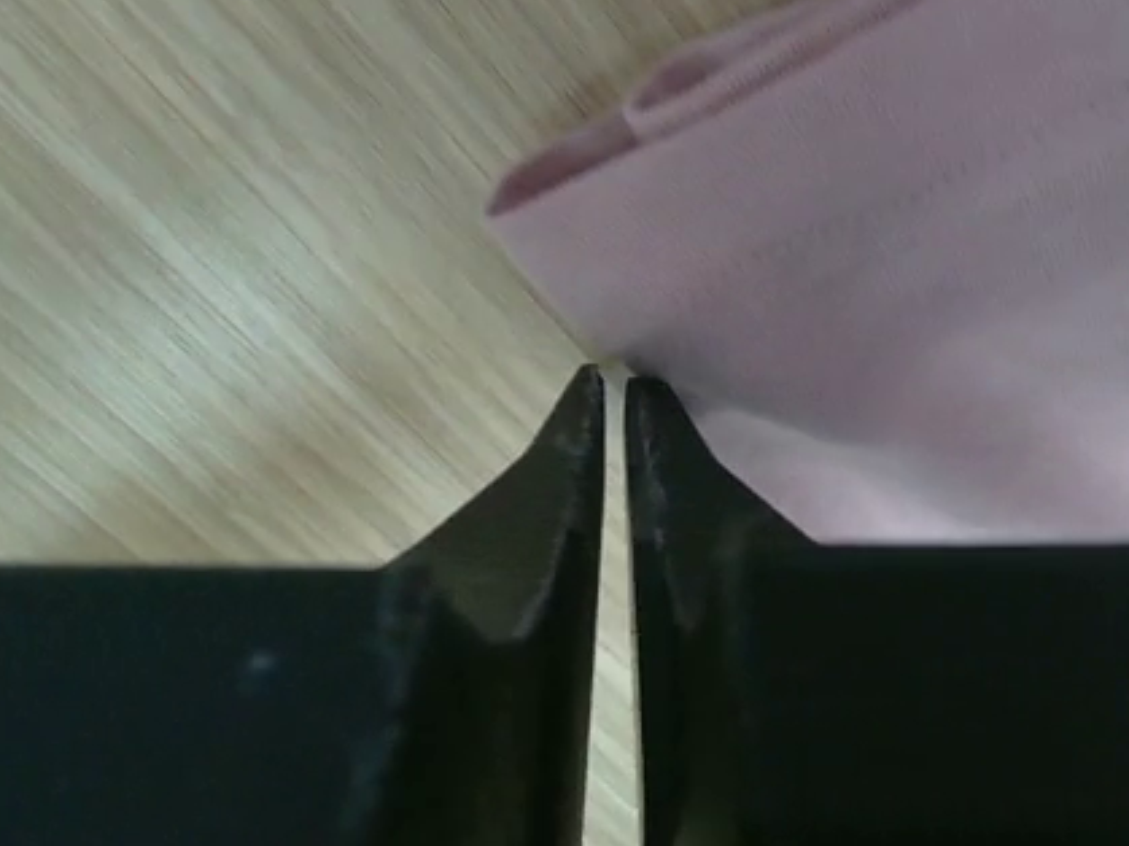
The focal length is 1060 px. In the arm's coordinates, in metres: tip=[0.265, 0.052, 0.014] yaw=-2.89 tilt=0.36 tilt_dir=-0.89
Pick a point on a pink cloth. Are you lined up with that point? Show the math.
Pink cloth: pixel (1087, 222)
Where the gripper would land: (625, 386)
Offset right in the picture ≈ 0.056 m
Offset up in the picture ≈ 0.033 m
Picture right, in the arm's axes = (cos(yaw), sin(yaw)) = (cos(-2.89), sin(-2.89)) = (-0.969, -0.249)
Picture up, in the arm's axes = (-sin(yaw), cos(yaw)) = (0.249, -0.969)
Move = offset right · picture right + offset up · picture up = 0.056 · (-0.969, -0.249) + 0.033 · (0.249, -0.969) = (-0.046, -0.046) m
Target = tip + move = (0.265, 0.052) + (-0.046, -0.046) = (0.219, 0.006) m
Distance to move = √((-0.046)² + (-0.046)²) = 0.065 m
Lined up (within 0.02 m)? 0.065 ≥ 0.02, so no
